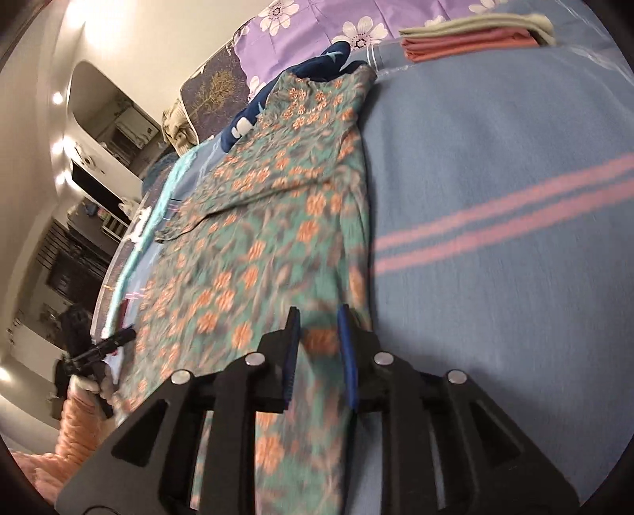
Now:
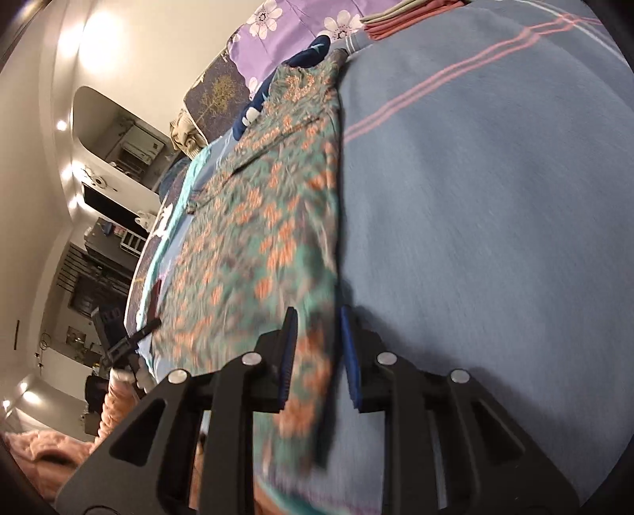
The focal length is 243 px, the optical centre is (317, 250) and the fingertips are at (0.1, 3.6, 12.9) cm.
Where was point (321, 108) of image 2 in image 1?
[335, 164]
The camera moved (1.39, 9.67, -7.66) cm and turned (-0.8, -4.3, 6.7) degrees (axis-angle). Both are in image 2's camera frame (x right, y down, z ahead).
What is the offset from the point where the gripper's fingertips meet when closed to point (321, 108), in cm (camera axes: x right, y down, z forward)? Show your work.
In image 1: (335, 164)
Lens distortion: too large to triangulate
Depth ~ 23.6 cm
Right of the camera ~ 0.4 cm
Down from the camera ~ -15.7 cm
Offset = (right, down, depth) - fingertips = (0.4, -15.7, 23.6) - (0.1, 3.6, 12.9) = (0.3, -19.3, 10.7) cm
Between the fingers? no
